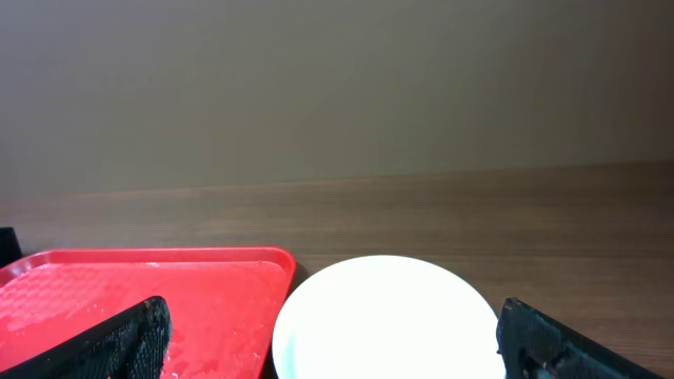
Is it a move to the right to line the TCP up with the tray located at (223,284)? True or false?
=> false
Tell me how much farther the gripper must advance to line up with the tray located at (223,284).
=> Around 9.4 inches forward.
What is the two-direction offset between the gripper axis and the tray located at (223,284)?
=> It's 5.0 inches left and 7.6 inches down in the gripper's frame.
